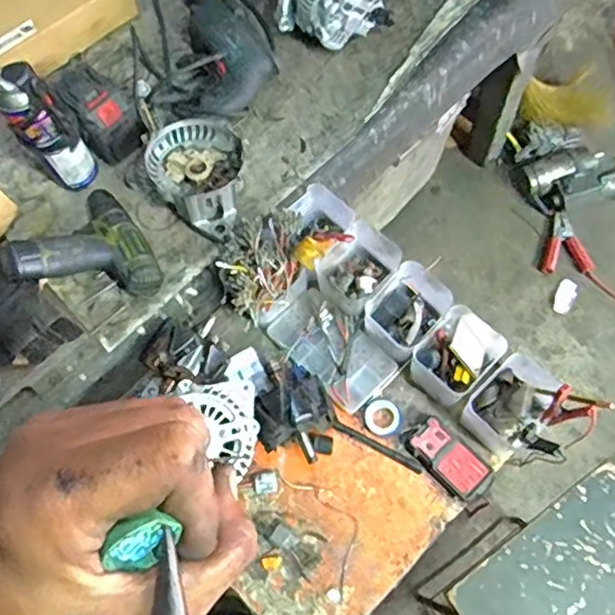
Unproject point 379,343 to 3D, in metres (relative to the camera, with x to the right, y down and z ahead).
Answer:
(0.103, 0.052, 0.859)

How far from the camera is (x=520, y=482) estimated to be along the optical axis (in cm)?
130.1

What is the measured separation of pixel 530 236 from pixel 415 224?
28.4 cm

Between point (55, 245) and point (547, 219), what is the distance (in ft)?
3.853

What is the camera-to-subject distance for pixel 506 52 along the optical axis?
1055mm

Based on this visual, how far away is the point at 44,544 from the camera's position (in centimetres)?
17.1

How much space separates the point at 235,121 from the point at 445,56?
362 millimetres

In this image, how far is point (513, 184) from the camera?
4.981 ft

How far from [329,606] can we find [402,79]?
78.2 centimetres

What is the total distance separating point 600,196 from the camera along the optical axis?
1449 millimetres

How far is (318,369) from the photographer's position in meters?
0.857

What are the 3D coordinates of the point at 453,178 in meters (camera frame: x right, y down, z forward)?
(0.375, -0.334, 1.544)

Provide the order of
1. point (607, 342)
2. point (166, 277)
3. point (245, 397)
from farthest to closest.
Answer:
1. point (607, 342)
2. point (166, 277)
3. point (245, 397)

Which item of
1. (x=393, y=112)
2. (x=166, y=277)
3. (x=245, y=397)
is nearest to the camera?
(x=245, y=397)

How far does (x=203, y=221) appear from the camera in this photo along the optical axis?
33.57 inches

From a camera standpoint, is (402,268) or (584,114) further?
(584,114)

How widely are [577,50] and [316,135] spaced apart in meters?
1.174

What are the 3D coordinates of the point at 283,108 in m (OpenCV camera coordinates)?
(-0.039, -0.316, 0.950)

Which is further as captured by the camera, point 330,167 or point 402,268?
point 330,167

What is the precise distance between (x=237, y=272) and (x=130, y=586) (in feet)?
2.058

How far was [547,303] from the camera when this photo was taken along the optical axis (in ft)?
4.686

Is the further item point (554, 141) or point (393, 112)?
point (554, 141)

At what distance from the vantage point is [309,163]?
0.912 metres
